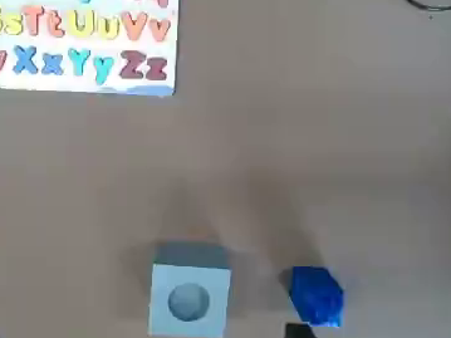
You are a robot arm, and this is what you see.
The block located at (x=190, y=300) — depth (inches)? 22.9
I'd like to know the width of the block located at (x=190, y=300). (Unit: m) 0.088
